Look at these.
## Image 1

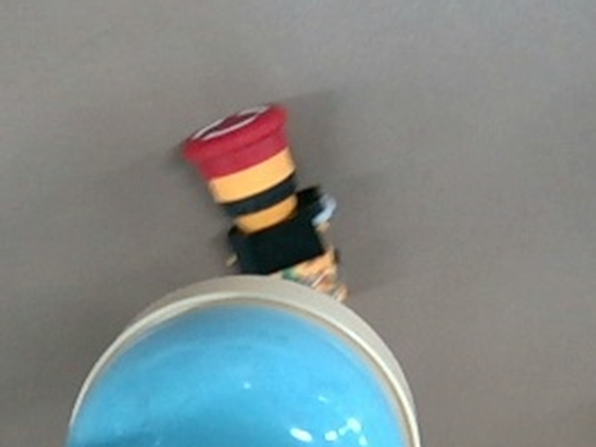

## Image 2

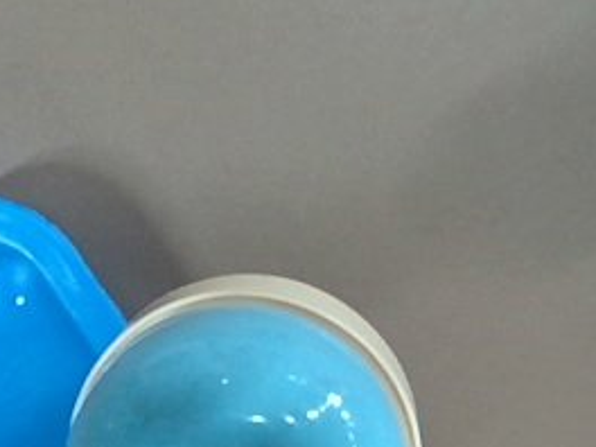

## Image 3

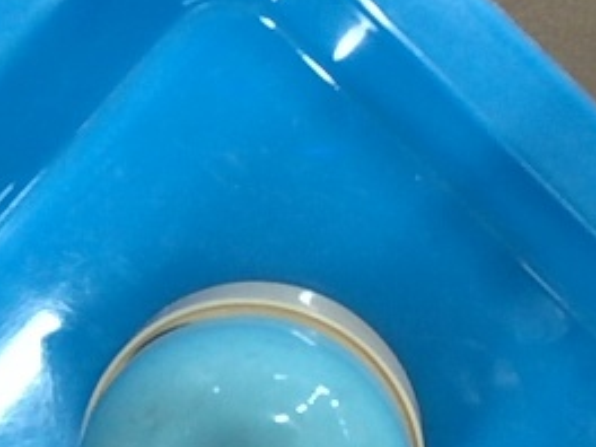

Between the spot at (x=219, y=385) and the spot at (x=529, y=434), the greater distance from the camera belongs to the spot at (x=529, y=434).
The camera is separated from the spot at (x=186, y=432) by 13.8 cm.
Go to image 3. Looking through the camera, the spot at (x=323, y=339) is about 14.8 cm away.
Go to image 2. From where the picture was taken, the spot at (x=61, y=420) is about 31.0 cm away.
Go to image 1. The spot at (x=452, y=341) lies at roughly 34.2 cm from the camera.
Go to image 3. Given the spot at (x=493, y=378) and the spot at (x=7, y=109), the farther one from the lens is the spot at (x=493, y=378).
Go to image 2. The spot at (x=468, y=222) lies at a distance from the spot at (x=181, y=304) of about 16.3 cm.
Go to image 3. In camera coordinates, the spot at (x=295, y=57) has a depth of 16.3 cm.
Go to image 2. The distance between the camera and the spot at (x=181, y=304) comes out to 15.4 cm.
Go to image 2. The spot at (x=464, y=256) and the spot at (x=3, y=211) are 15.1 cm apart.
